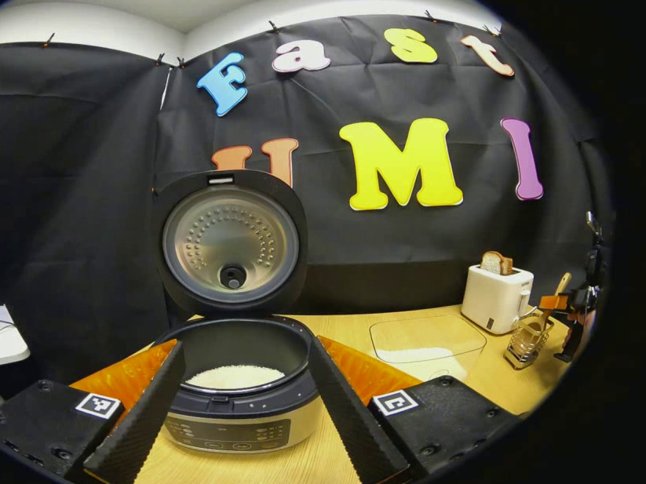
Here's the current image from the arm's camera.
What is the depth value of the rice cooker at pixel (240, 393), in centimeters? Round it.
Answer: 17 centimeters
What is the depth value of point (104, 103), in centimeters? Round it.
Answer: 54 centimeters
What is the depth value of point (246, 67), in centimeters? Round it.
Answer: 74 centimeters
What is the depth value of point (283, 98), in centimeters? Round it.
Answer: 74 centimeters
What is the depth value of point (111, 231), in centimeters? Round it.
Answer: 66 centimeters
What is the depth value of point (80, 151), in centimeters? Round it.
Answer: 51 centimeters
